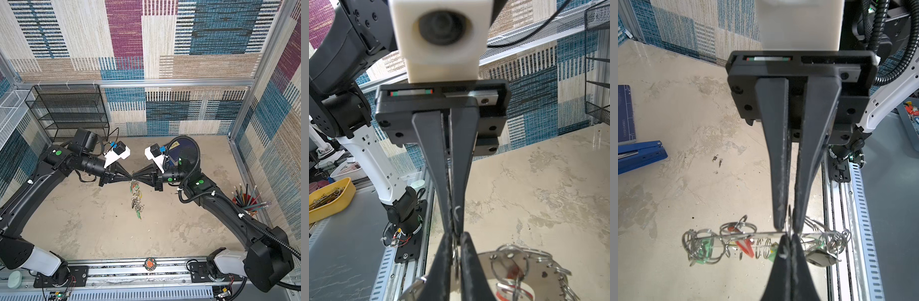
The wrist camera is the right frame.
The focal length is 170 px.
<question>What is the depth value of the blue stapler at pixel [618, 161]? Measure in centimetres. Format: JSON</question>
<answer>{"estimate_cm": 35.3}</answer>
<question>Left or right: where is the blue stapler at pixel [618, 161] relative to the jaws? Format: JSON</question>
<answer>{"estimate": "left"}</answer>
